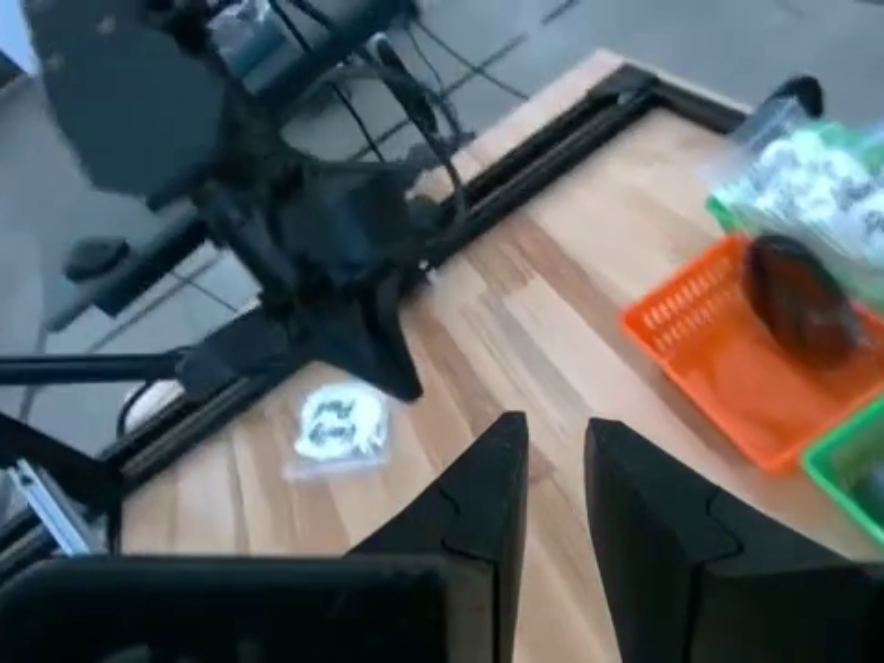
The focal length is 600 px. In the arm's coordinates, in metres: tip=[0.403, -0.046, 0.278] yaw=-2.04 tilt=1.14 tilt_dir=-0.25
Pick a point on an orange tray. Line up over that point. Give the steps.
Orange tray: pixel (776, 402)
Spot straight below the gripper: below the picture
Gap right in the picture ≈ 0.060 m
Gap up in the picture ≈ 0.172 m
Picture right, in the arm's axes = (cos(yaw), sin(yaw)) = (cos(-2.04), sin(-2.04)) = (-0.452, -0.892)
Picture up, in the arm's axes = (-sin(yaw), cos(yaw)) = (0.892, -0.452)
Move = gap right × picture right + gap up × picture up = 0.060 × (-0.452, -0.892) + 0.172 × (0.892, -0.452) = (0.126, -0.131) m
Target = tip + move = (0.403, -0.046) + (0.126, -0.131) = (0.529, -0.177) m
Distance to move = √(0.126² + (-0.131)²) = 0.182 m
Lined up before moving (within 0.02 m)? 0.182 ≥ 0.02, so no
